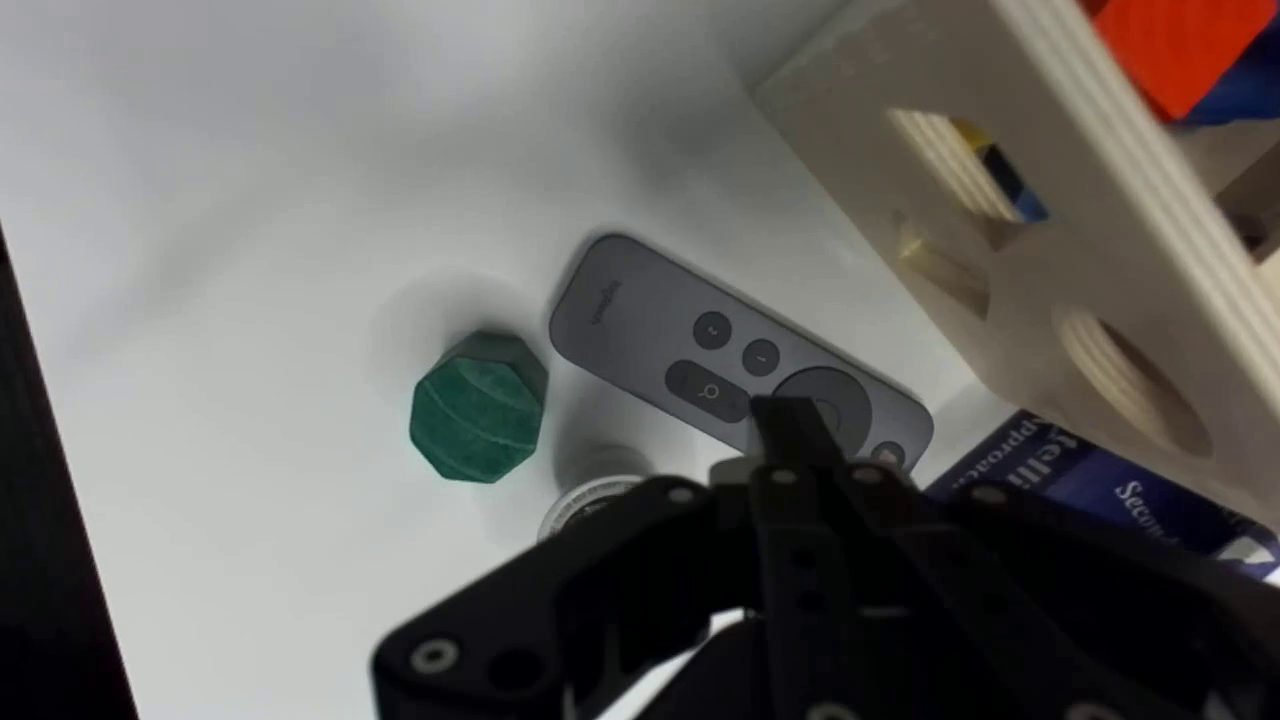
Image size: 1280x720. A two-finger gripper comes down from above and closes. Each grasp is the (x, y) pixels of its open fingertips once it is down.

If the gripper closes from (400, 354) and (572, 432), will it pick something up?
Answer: Yes

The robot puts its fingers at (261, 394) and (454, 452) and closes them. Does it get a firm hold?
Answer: No

